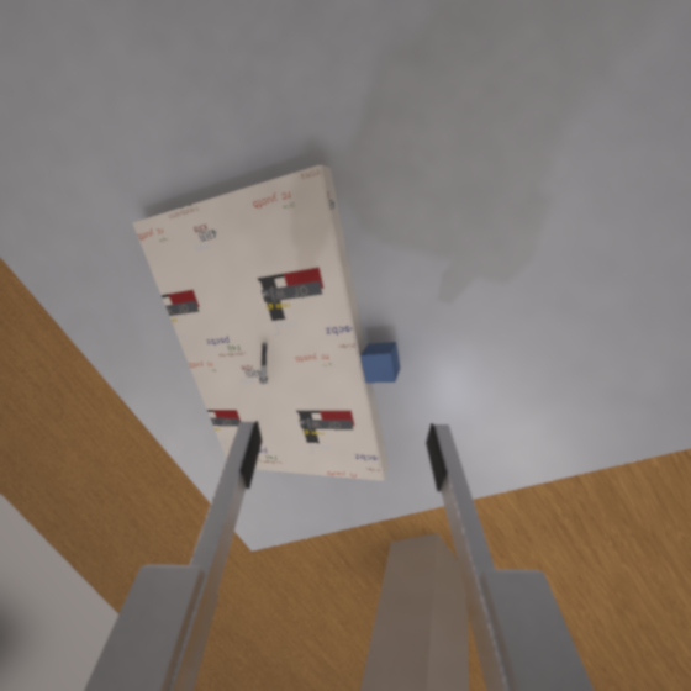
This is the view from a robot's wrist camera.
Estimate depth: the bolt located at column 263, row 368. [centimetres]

about 23 centimeters

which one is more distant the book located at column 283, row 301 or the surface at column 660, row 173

the book located at column 283, row 301

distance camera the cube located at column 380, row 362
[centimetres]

about 20 centimeters

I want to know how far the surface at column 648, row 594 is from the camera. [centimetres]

about 123 centimeters

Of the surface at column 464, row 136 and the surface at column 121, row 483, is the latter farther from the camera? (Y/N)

Y

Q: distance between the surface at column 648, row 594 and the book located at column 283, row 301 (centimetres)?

about 187 centimeters

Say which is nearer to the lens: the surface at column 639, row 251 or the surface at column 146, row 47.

the surface at column 639, row 251

